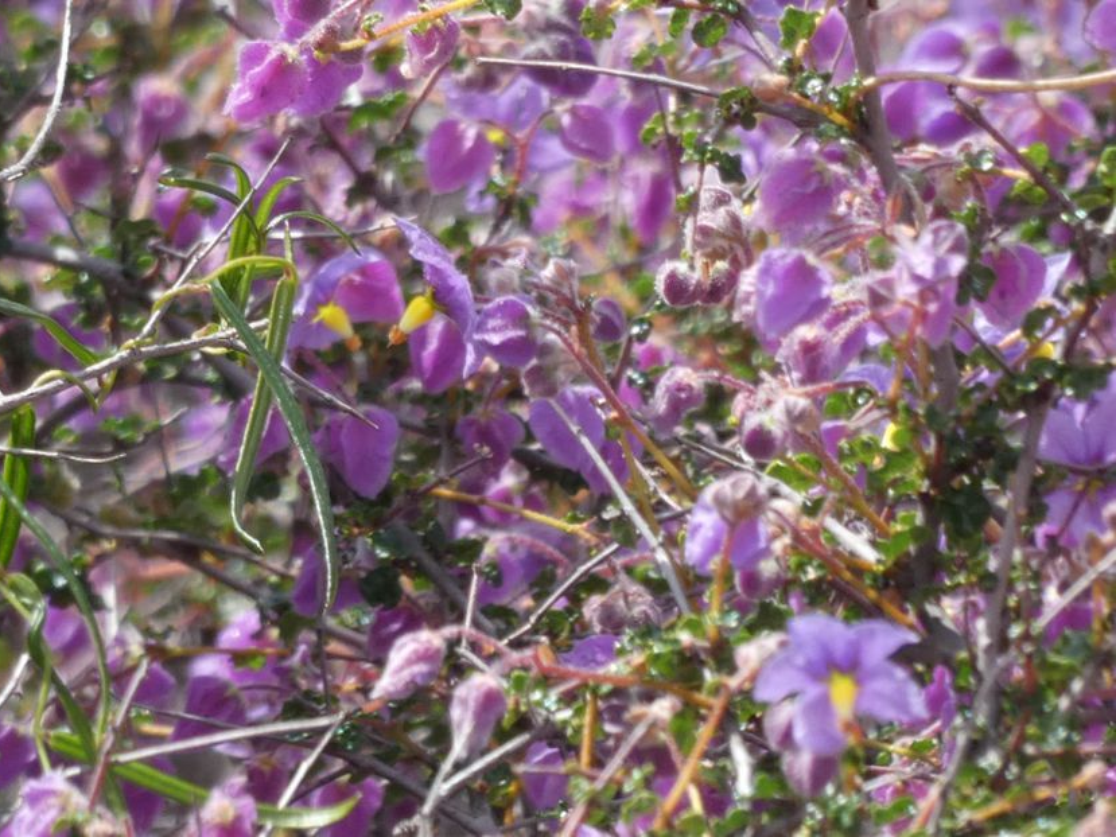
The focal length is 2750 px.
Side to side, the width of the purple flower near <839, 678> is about 17 millimeters.
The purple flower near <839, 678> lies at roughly 316 millimeters from the camera.
